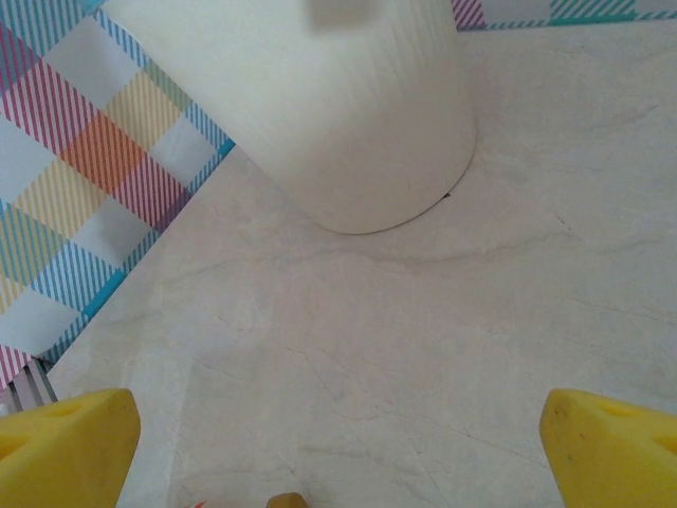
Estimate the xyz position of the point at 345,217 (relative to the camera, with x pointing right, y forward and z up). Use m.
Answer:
(0.012, 0.424, 0.039)

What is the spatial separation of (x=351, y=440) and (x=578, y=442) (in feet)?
0.92

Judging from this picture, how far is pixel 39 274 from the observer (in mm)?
603

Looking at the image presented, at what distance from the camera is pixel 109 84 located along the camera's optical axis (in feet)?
1.93

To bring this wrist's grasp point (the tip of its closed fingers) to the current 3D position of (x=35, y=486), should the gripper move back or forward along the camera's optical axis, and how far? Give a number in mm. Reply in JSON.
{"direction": "back", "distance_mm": 29}

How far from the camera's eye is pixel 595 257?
32.1 cm

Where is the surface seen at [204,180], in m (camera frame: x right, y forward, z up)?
(-0.229, 0.739, 0.134)

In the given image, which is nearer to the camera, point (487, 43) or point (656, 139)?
point (656, 139)

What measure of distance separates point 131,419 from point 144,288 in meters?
0.54

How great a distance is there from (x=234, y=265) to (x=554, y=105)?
40.0 cm

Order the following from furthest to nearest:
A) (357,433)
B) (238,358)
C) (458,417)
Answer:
(238,358), (357,433), (458,417)

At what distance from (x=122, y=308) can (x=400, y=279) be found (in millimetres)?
414

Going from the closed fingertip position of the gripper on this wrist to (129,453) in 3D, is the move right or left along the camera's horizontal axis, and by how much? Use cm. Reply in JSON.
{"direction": "left", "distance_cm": 4.7}

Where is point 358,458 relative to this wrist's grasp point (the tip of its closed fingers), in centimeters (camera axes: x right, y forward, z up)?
(1.8, 23.1, -12.4)

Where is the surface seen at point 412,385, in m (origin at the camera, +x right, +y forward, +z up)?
(0.063, 0.335, -0.105)

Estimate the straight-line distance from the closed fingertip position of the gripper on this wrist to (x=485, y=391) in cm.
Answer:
24.9

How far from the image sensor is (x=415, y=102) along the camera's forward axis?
1.056ft

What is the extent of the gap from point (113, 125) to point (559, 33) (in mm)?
603

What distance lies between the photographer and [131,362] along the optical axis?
51.5 cm

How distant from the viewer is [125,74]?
1.967 ft

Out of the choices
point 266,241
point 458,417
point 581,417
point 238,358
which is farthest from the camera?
point 266,241

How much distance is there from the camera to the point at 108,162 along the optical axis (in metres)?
0.62

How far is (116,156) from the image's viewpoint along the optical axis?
62.5 cm

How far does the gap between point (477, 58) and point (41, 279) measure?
0.68 meters

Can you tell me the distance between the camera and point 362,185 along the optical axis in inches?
14.71

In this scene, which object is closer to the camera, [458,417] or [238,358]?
[458,417]

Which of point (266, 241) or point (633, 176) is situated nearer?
point (633, 176)
